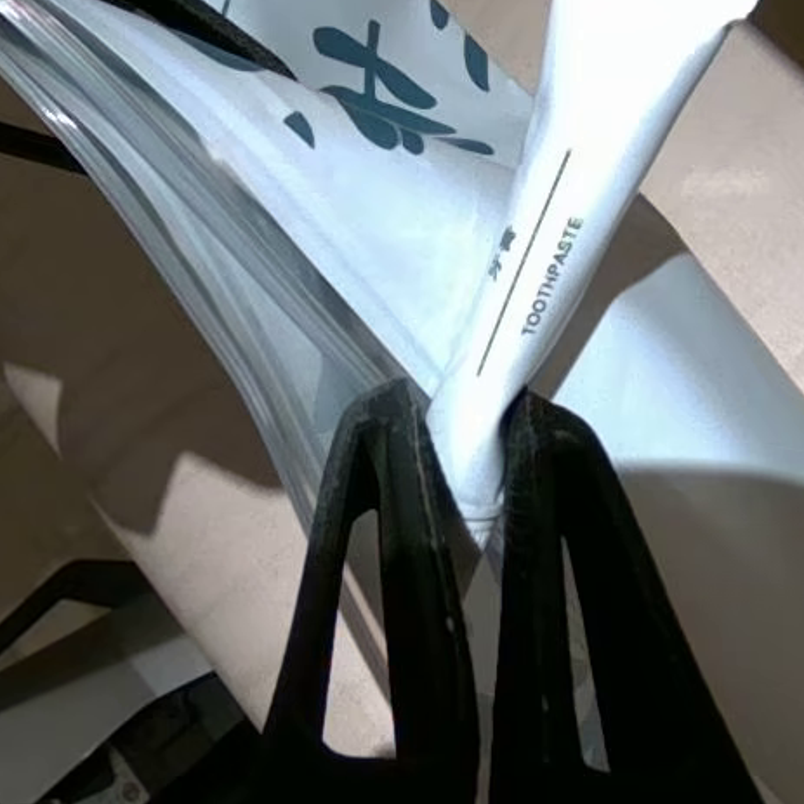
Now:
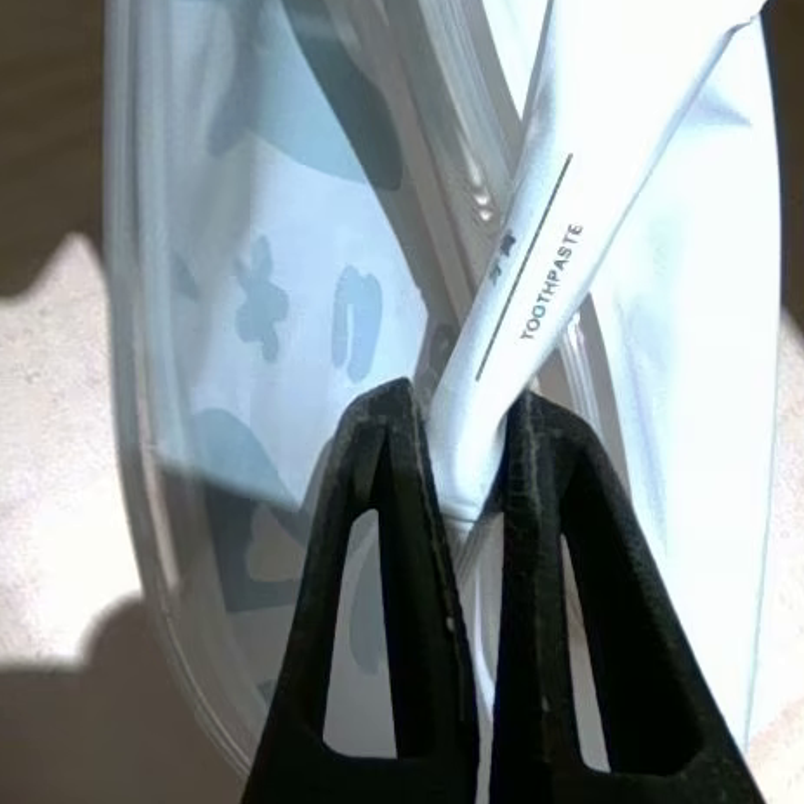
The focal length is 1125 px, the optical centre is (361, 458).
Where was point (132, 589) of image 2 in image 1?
hidden
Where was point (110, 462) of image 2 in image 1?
hidden
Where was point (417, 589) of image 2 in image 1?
on the gripper
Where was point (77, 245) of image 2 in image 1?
hidden
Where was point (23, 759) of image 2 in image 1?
out of view
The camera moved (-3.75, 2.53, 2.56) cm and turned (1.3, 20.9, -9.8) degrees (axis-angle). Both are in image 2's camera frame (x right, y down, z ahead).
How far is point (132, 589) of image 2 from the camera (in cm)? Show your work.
Match in image 1: hidden, so can't triangulate
Depth by eye ≈ 22.8 cm
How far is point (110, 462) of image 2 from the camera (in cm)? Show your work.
Match in image 1: hidden, so can't triangulate
Depth by eye ≈ 23.2 cm
